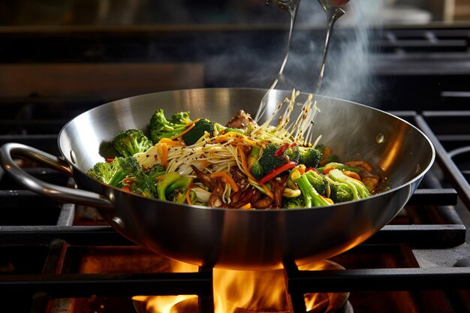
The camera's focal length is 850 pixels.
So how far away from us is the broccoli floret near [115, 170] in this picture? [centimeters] Looks like 82.2 cm.
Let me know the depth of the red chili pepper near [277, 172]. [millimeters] Somewhere near 782 mm.
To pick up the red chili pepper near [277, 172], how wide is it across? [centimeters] About 0.7 cm, judging by the image.
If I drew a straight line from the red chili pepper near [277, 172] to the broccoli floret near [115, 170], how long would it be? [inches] Somewhere around 6.3 in.
